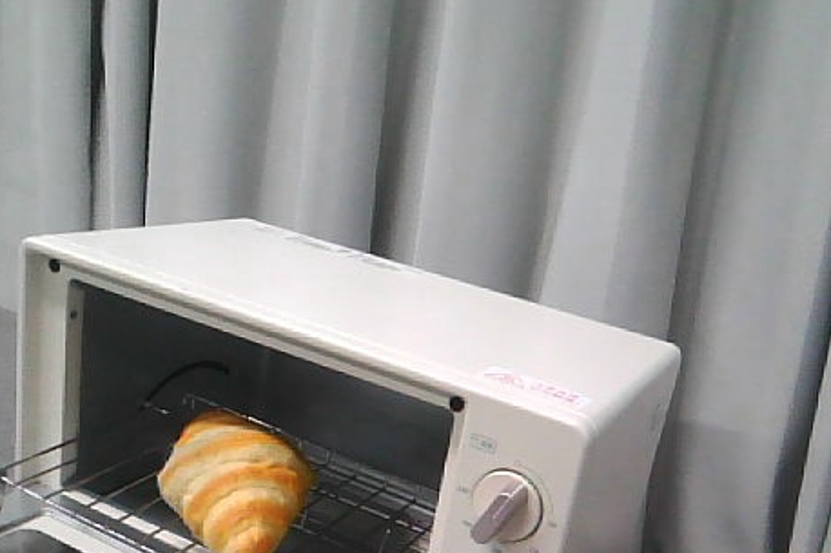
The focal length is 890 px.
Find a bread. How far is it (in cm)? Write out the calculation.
Pixel: (233, 477)
Opposite edges: (197, 537), (268, 432)
Size in pixels = √((268 − 197)² + (537 − 432)²) = 127 px
True size ≈ 7.1 cm
Depth = focal length × true size / size in pixels = 890 × 7.1 / 127 = 49.8 cm
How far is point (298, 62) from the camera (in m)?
0.807
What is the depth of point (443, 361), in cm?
45.7
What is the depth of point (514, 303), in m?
0.605
